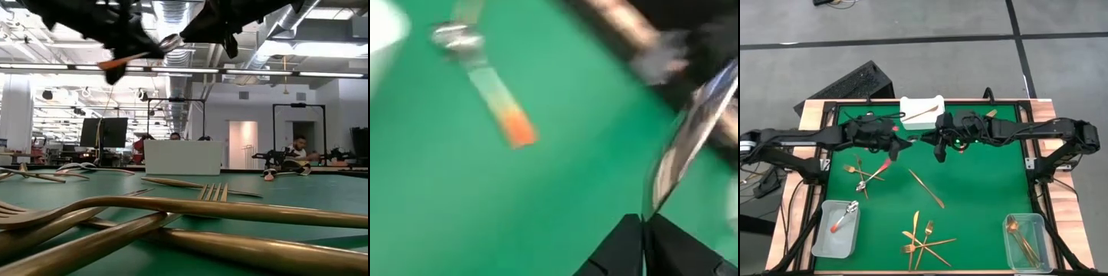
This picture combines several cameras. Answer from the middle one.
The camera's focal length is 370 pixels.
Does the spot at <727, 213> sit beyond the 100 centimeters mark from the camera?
no
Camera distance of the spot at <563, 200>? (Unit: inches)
14.9 inches
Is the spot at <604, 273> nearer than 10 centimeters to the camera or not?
yes
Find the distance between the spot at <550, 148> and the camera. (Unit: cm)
41.3 centimeters
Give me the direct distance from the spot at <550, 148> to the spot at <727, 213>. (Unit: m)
0.301 meters
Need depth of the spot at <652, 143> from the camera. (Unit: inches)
20.4 inches
